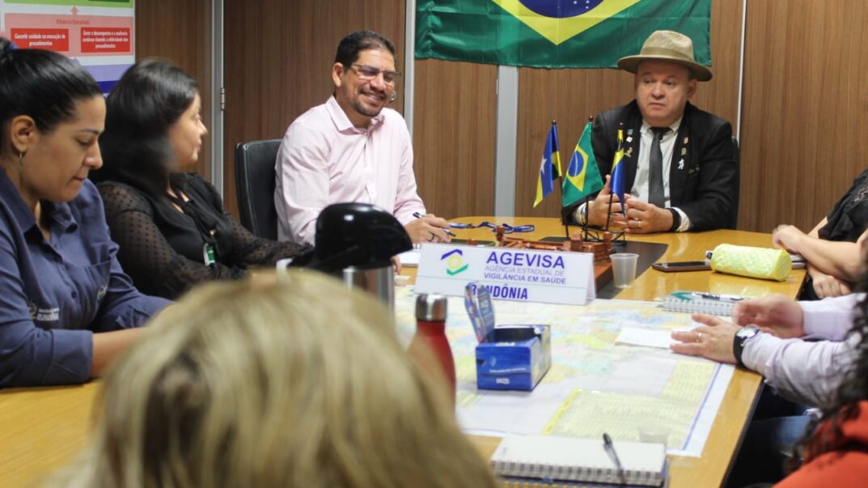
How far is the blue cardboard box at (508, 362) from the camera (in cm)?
191.1
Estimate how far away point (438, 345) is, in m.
1.599
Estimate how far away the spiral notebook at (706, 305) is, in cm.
261.5
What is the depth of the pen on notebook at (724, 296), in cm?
266.6
